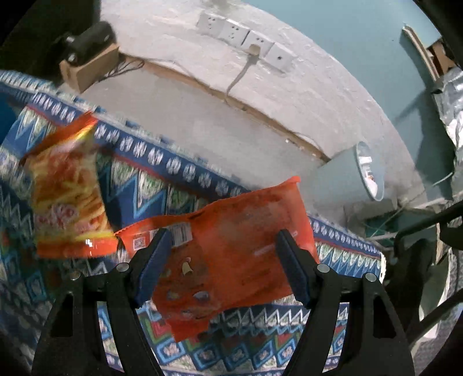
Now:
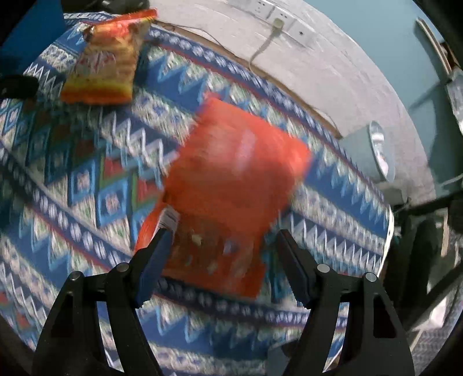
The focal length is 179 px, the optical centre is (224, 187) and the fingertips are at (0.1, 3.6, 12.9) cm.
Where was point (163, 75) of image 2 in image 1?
[138, 206]
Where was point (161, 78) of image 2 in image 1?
[137, 212]
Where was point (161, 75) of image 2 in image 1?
[136, 208]
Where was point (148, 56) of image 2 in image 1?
[113, 178]
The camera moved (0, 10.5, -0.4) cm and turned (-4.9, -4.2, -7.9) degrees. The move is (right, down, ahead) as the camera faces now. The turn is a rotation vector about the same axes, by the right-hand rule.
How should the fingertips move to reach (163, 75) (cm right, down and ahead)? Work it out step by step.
Same point in image 1: (138, 206)
Lens distortion: too large to triangulate
Depth: about 14.3 cm
Right of the camera: about -5.9 cm
Down from the camera: about -11.0 cm
From the fingertips = (right, down, depth) - fingertips = (-5.9, -11.0, 14.3) - (0.1, 3.6, 12.9) = (-6.0, -14.6, 1.4) cm
Between the fingers? no
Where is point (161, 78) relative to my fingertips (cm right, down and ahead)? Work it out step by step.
Same point in image 1: (137, 212)
Lens distortion: too large to triangulate
Depth: about 14.3 cm
Right of the camera: about -6.2 cm
Down from the camera: about -10.6 cm
From the fingertips = (right, down, depth) - fingertips = (-6.2, -10.6, 14.3) - (0.1, 3.6, 12.9) = (-6.3, -14.2, 1.4) cm
Between the fingers? no
